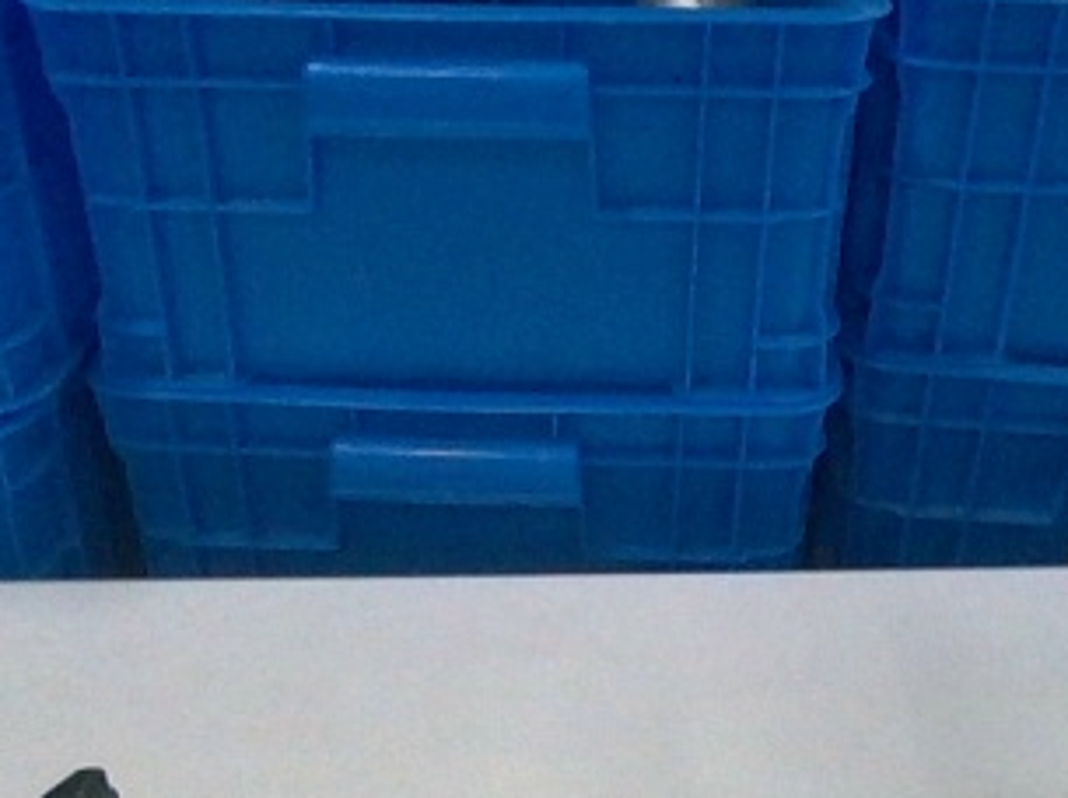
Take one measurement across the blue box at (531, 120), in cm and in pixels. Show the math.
Physical span ≈ 29.0 cm
Endpoints: (70, 116), (847, 123)
Span in the image = sqrt((847 - 70)^2 + (123 - 116)^2) = 777 px
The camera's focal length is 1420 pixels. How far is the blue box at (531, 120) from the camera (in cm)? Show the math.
Distance from the camera = focal length * physical span / span in the image = 1420 * 29.0 / 777 = 53.0 cm
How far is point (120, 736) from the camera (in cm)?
48.2
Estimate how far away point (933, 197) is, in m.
0.580
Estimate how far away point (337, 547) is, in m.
0.622
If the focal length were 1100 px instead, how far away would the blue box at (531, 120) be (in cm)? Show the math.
Distance from the camera = focal length * physical span / span in the image = 1100 * 29.0 / 777 = 41.1 cm
